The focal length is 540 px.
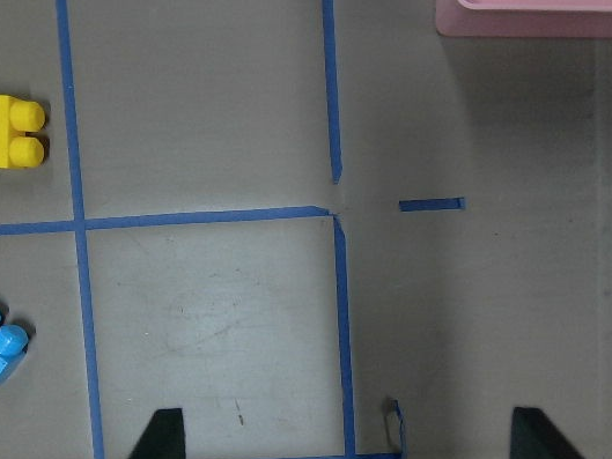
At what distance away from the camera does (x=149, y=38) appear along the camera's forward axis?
19.04 inches

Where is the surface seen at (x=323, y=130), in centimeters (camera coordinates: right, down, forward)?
(1.6, -9.1, 48.7)

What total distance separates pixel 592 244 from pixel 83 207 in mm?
470

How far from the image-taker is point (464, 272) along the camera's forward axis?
495mm

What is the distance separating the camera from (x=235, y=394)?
509 mm

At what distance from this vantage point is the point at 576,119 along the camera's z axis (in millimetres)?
482

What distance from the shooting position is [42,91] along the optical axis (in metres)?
0.490

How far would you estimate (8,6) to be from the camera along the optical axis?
484 millimetres

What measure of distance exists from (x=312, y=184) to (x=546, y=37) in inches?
9.64

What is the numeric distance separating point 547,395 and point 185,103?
43.2 cm

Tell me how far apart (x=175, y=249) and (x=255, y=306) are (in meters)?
0.092

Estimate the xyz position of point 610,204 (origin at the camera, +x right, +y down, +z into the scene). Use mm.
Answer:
(278, -23, 487)

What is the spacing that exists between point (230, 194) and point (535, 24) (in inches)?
11.59

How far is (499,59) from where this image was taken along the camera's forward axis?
1.570 feet

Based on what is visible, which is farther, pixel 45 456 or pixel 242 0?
pixel 45 456

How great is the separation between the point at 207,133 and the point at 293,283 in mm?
159

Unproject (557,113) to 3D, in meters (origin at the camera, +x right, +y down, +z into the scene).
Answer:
(0.226, -0.104, 0.482)

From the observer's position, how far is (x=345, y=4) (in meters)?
0.478

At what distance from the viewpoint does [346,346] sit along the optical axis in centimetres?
50.3

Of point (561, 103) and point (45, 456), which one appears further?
point (45, 456)
